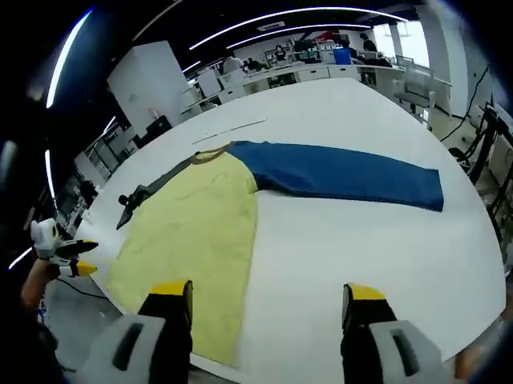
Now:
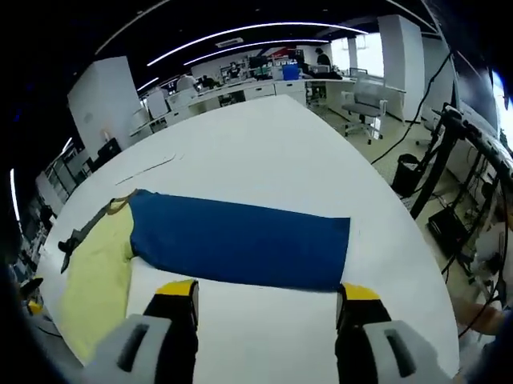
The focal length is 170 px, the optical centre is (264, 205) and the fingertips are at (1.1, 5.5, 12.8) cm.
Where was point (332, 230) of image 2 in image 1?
[428, 176]
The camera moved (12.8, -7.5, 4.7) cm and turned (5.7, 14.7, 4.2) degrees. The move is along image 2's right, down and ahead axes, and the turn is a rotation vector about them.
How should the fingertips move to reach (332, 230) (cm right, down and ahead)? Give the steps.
Same point in image 1: (428, 176)
Lens distortion: too large to triangulate
Depth ~ 18.2 cm
Right of the camera ~ 7.7 cm
Down from the camera ~ 2.8 cm
From the fingertips = (right, down, depth) - fingertips = (7.7, 2.8, 18.2) - (1.1, 5.5, 12.8) = (6.6, -2.7, 5.4) cm
Between the fingers? no
